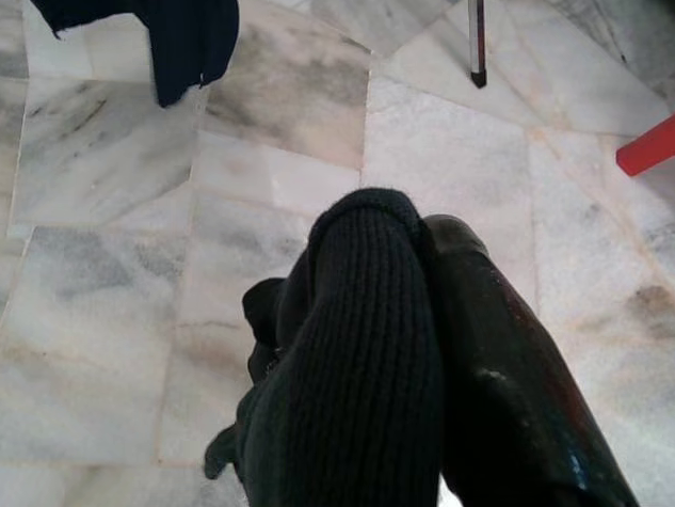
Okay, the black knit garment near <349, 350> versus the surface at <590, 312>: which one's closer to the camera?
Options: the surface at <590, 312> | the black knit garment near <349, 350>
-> the black knit garment near <349, 350>
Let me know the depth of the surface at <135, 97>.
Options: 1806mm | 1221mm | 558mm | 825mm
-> 825mm
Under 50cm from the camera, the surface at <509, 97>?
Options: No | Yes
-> No
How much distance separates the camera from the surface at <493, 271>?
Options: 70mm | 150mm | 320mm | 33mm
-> 70mm
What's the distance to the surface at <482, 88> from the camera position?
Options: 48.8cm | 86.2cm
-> 86.2cm
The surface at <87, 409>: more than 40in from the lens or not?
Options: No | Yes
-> No
